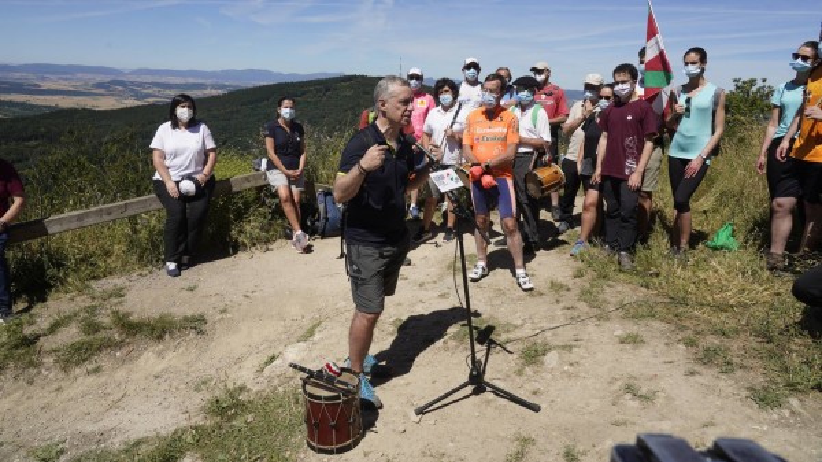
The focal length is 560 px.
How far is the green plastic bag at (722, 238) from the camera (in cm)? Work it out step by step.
Endpoints: (705, 243), (739, 243)
Physical size ≈ 35.8 cm
Apparent size = 739 − 705 = 34 px
Distance = focal length × physical size / apparent size = 560 × 35.8 / 34 = 589.6 cm
